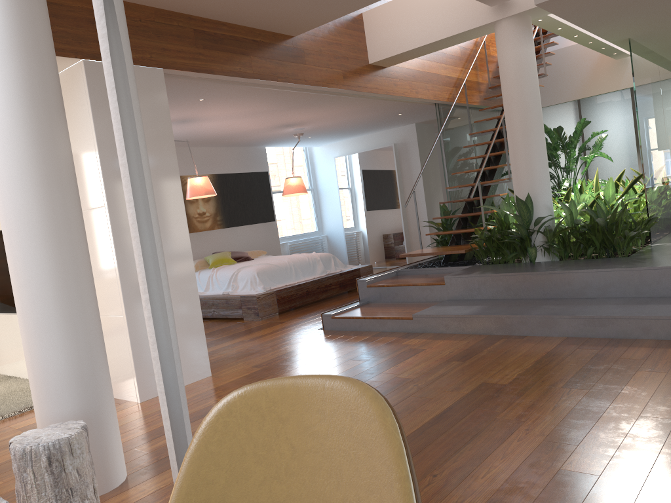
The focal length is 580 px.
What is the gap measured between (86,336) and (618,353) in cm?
295

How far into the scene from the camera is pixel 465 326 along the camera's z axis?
4490 mm

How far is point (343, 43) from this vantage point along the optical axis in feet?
19.1

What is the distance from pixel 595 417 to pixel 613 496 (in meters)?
0.70

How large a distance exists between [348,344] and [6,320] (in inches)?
120

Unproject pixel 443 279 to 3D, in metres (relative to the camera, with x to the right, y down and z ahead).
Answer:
(1.02, 0.26, 5.45)

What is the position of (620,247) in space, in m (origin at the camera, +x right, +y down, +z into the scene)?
(2.36, -0.03, 4.83)

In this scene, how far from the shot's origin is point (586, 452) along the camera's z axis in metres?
2.28

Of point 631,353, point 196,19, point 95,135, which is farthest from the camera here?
point 196,19

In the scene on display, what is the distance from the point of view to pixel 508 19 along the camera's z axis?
5.17 m

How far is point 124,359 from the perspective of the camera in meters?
3.93

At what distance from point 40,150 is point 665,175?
596 centimetres

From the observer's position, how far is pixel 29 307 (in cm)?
243

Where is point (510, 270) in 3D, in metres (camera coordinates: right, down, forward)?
(1.49, 0.17, 4.97)

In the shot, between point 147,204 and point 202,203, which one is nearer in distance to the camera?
point 147,204

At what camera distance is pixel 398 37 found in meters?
5.87

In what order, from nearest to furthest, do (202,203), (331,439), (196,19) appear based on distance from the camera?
(331,439)
(196,19)
(202,203)

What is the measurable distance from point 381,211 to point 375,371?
21.2 feet

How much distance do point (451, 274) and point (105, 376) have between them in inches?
135

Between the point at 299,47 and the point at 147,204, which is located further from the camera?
the point at 299,47

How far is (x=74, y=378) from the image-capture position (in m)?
2.47

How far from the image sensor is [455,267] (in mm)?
5774

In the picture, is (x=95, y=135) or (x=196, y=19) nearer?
(x=95, y=135)
